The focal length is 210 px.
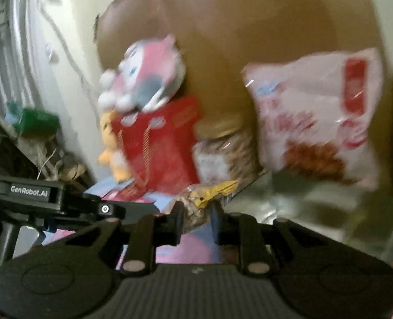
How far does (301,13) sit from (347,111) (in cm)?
17.0

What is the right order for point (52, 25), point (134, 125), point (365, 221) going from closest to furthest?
1. point (365, 221)
2. point (134, 125)
3. point (52, 25)

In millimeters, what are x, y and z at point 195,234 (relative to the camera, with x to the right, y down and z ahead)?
(-1, 120, 321)

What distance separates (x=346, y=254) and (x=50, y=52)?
0.906m

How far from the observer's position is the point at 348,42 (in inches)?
8.70

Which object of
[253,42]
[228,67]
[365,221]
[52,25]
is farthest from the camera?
[52,25]

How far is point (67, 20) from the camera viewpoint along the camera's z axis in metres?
0.588

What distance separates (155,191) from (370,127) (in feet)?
1.497

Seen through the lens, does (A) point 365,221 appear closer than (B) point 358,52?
Yes

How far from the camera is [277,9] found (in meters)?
0.261

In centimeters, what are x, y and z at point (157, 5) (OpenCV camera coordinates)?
(-9.2, -35.7, 38.8)

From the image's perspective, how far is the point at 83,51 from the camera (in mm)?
658

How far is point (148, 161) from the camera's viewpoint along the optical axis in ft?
1.436

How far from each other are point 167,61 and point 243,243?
1.267 feet

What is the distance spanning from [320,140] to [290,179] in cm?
7.2

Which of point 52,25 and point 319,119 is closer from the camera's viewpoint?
point 319,119

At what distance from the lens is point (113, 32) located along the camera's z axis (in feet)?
1.668

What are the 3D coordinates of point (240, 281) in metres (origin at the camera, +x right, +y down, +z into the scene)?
(0.012, 0.034, 0.051)

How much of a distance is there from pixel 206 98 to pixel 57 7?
76.5cm

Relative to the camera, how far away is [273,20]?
0.277m

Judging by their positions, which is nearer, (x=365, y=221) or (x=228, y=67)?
(x=365, y=221)

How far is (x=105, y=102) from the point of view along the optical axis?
438mm

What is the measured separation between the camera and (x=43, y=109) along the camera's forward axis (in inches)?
32.19
